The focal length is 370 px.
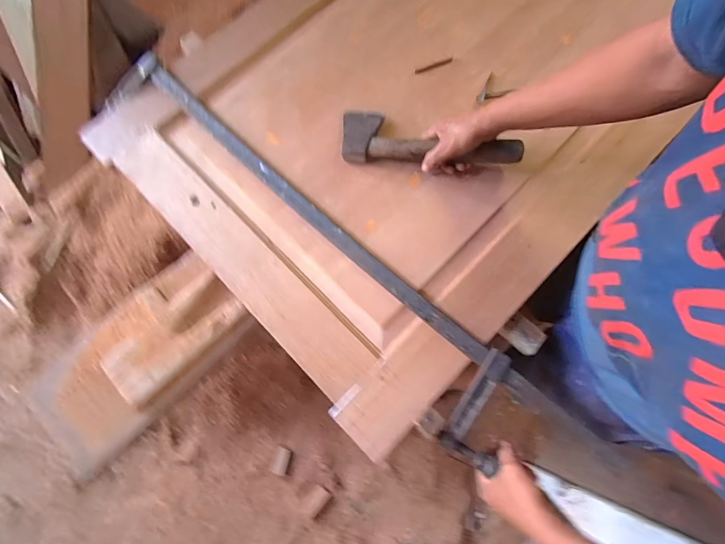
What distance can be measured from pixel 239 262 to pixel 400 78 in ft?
1.566

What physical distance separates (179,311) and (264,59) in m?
0.533

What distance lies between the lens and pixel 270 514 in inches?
46.63

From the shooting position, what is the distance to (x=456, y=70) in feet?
2.378

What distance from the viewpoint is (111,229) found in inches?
37.45

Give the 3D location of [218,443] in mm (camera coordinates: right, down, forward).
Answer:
(-484, 575, 1228)

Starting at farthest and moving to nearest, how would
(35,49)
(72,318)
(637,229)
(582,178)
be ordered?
(72,318), (35,49), (582,178), (637,229)

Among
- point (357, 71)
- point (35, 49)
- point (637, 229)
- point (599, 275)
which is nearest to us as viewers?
point (637, 229)

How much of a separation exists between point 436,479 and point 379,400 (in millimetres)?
832

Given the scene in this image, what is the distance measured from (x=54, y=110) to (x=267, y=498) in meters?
1.315

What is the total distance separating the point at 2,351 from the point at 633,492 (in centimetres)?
201.1

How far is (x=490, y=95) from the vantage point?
2.326 feet

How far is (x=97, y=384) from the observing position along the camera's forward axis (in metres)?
0.648

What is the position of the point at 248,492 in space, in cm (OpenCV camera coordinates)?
(-37.3, 72.2, 120.0)

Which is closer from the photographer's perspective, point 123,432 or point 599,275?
point 599,275

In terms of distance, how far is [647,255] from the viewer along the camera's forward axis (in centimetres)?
31.5

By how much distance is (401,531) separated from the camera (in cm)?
117.7

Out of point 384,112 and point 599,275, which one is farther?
point 384,112

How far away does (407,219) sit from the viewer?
2.162 ft

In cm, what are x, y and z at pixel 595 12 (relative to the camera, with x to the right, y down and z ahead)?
(47.2, -52.5, 74.2)

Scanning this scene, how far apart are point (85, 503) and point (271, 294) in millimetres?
1157

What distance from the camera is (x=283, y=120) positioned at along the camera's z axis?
716mm

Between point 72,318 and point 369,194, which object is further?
point 72,318
